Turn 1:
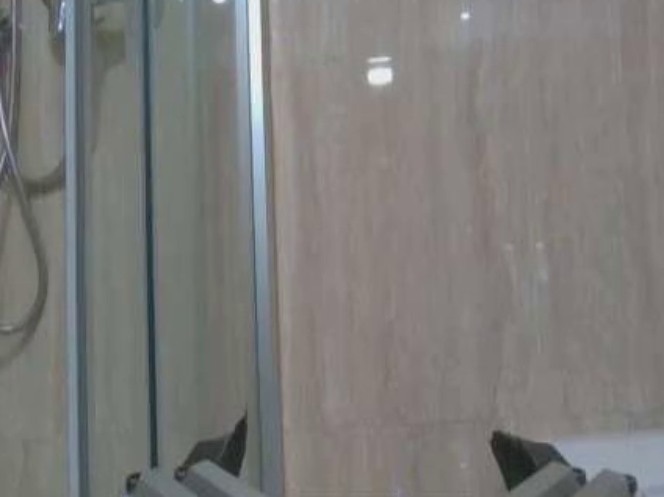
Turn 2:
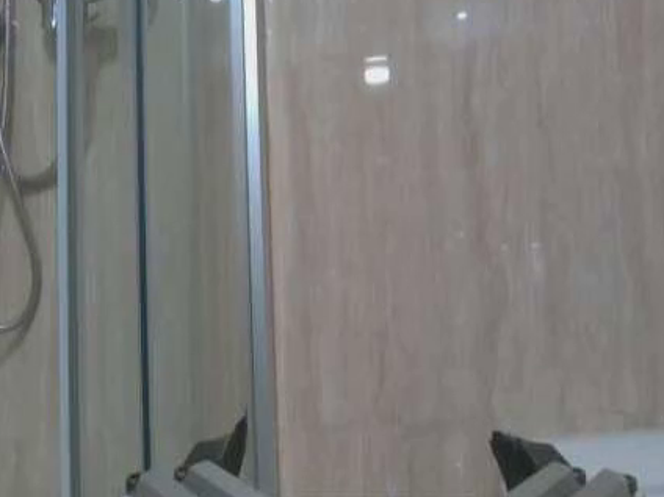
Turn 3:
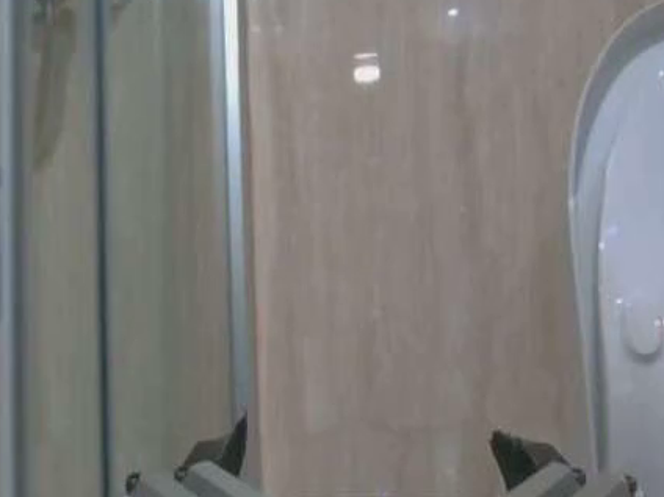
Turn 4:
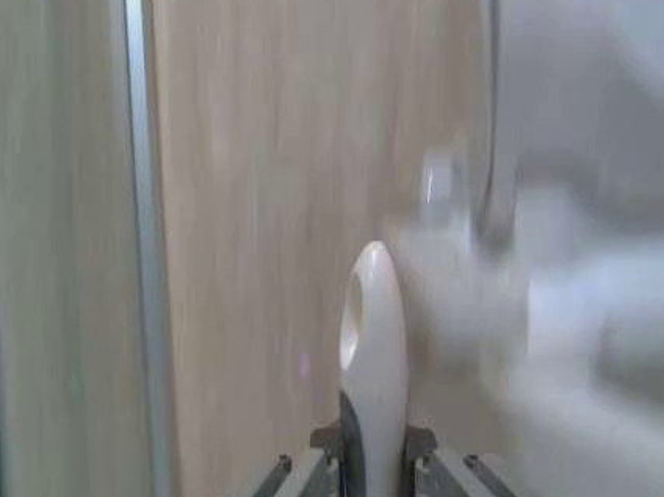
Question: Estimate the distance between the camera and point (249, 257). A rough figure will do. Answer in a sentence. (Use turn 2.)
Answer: As far as I can tell, point (249, 257) is 0.80 meters from the camera.

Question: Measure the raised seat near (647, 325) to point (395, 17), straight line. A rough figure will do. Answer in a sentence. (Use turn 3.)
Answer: A straight line from the raised seat near (647, 325) to point (395, 17) would be 0.57 meters long.

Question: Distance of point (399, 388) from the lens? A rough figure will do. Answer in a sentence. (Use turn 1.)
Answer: Point (399, 388) has a depth from the camera of 0.81 meters.

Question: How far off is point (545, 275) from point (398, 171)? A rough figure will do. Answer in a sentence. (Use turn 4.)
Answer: Point (398, 171) and point (545, 275) are 0.35 meters apart.

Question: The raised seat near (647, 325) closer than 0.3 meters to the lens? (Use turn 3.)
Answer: No

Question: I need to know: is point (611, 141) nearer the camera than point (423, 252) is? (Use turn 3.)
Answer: Yes

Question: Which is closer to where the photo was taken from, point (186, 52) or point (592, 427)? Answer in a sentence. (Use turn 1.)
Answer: In the comparison between point (186, 52) and point (592, 427), the closer to the camera is point (186, 52).

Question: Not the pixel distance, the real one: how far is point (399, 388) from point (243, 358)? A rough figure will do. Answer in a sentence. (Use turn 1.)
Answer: Point (399, 388) and point (243, 358) sit about 0.25 meters from each other.

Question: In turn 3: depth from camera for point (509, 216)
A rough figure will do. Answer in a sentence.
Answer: The picture puts point (509, 216) at a depth of 0.79 meters.

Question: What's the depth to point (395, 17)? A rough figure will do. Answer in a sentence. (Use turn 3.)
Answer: Point (395, 17) lies at roughly 0.85 meters from the camera.

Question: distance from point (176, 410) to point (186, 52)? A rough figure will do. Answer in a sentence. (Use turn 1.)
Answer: The Euclidean distance from point (176, 410) to point (186, 52) measures 0.31 meters.

